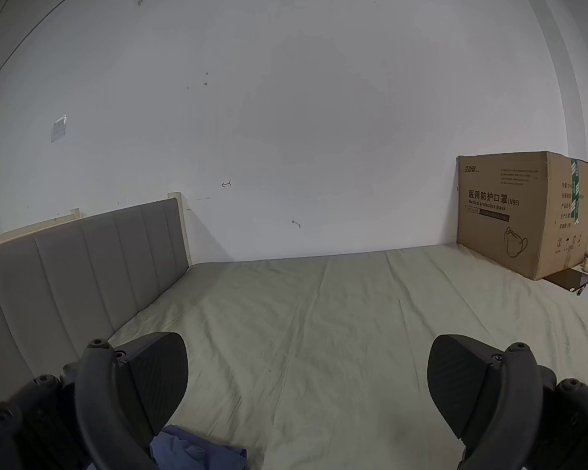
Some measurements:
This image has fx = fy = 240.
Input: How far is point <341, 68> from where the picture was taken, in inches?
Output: About 38.0 inches
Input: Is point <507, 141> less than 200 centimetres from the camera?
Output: Yes
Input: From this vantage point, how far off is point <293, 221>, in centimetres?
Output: About 116.0 centimetres
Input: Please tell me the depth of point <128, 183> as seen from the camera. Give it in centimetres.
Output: About 111.2 centimetres
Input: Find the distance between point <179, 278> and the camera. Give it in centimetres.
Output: About 102.9 centimetres
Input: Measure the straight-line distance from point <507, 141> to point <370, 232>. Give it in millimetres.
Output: About 1134 millimetres
